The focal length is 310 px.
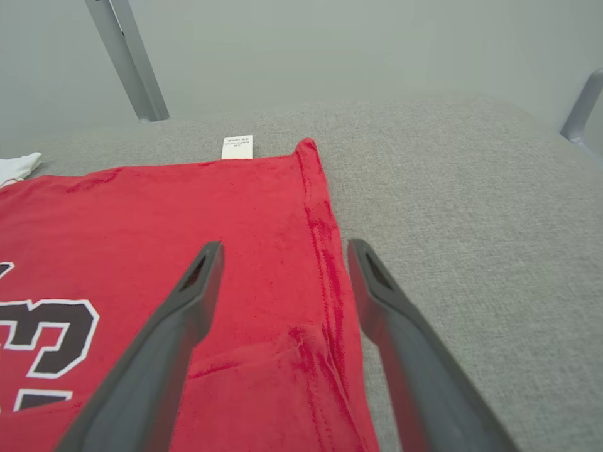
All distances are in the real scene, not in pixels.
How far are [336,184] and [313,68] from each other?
478 millimetres

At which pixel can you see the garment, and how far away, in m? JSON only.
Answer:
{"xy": [122, 233], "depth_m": 0.212}

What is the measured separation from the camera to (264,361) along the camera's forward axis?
15.0 centimetres

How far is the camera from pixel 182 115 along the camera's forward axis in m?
0.66

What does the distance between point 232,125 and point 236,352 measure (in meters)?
0.26

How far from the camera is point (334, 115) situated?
1.111ft

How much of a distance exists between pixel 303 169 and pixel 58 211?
20.1cm

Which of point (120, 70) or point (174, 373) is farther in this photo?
point (120, 70)

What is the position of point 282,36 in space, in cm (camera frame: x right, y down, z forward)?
(-3.6, -35.8, 57.9)

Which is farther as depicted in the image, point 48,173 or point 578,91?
point 578,91

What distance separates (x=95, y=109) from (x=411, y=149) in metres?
0.69

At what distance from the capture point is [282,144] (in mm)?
293

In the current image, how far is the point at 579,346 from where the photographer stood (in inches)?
6.17

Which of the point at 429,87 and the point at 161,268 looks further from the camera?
the point at 429,87

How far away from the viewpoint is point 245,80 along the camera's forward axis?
2.057 feet

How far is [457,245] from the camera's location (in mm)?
201

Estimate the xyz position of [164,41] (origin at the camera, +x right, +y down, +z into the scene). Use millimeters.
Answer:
(-257, -349, 558)

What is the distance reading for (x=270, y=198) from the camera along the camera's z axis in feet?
0.76
